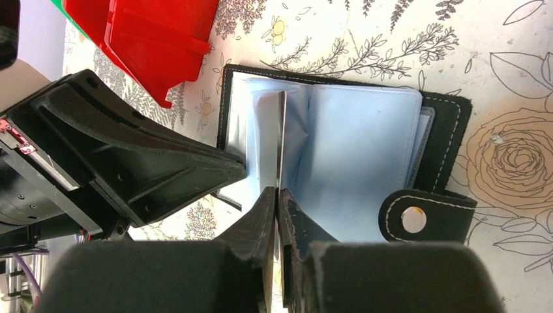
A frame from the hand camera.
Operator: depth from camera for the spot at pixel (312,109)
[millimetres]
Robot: 158 millimetres
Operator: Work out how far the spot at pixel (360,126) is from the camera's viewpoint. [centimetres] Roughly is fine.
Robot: 14 centimetres
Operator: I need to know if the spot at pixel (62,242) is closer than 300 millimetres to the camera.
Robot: no
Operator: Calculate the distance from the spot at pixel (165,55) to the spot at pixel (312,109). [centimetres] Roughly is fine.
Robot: 13 centimetres
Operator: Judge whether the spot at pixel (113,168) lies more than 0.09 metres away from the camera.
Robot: yes
